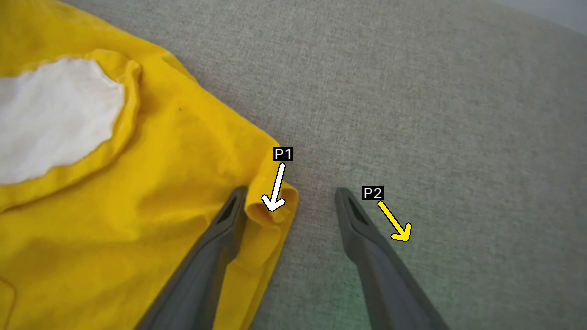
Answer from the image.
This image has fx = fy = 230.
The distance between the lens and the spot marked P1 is 0.085m.
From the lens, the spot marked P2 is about 0.102m away.
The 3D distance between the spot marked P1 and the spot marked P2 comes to 0.064m.
